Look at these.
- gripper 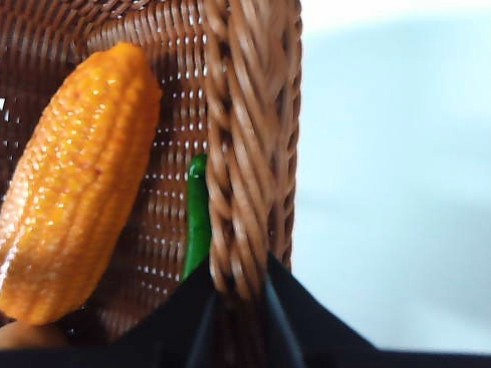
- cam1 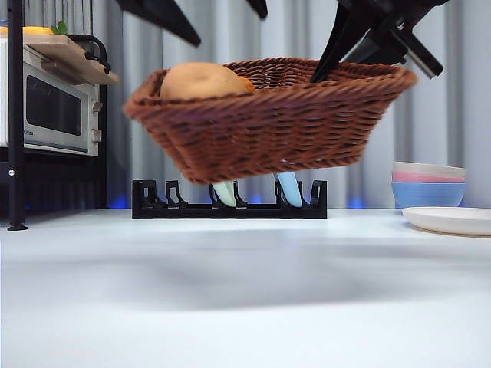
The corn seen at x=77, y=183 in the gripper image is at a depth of 181 mm.
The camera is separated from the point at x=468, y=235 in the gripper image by 273 mm.
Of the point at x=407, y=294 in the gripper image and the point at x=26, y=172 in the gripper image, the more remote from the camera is the point at x=407, y=294 in the gripper image.
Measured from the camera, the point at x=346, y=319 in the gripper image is 299 mm away.
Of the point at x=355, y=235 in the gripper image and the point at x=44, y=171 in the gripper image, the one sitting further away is the point at x=355, y=235 in the gripper image.
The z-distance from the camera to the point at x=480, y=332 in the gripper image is 257 mm.
